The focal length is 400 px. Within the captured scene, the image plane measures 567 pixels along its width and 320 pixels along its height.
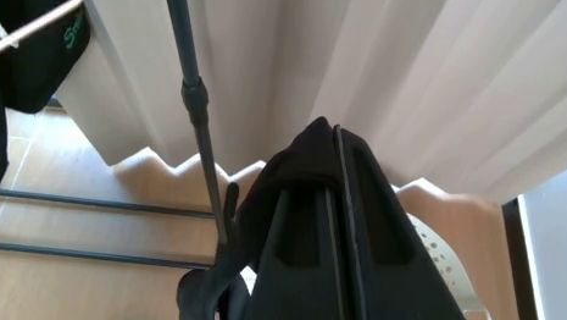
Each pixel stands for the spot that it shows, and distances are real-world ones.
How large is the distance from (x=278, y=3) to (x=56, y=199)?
972 mm

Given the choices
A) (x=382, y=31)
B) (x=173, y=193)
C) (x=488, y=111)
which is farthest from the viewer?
(x=173, y=193)

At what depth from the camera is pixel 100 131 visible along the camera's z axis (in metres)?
1.120

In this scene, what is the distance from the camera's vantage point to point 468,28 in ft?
2.354

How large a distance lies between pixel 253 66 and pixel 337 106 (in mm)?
247

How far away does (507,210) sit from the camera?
1325mm

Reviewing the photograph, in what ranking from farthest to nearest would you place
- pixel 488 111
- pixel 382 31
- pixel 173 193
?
pixel 173 193 > pixel 488 111 > pixel 382 31

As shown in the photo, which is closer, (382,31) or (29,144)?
(382,31)

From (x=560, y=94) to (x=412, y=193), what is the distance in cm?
58.5

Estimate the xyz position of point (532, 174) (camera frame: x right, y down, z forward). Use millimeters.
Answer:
(762, 43, 1167)

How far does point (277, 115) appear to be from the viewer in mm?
1035

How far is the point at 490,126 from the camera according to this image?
1064mm

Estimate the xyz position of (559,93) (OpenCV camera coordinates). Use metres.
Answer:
(0.659, -0.159, 0.906)

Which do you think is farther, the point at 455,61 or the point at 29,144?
the point at 29,144

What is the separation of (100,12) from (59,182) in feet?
2.454

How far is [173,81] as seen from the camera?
0.954 meters

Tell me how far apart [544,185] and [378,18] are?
808 mm

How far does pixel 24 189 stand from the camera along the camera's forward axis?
125.0 cm

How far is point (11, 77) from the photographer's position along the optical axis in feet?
2.281

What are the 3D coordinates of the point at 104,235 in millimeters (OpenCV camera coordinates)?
(-547, 229, 1221)

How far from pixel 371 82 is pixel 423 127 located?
0.967 ft

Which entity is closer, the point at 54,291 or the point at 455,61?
the point at 455,61

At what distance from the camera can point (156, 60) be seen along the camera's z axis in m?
0.871
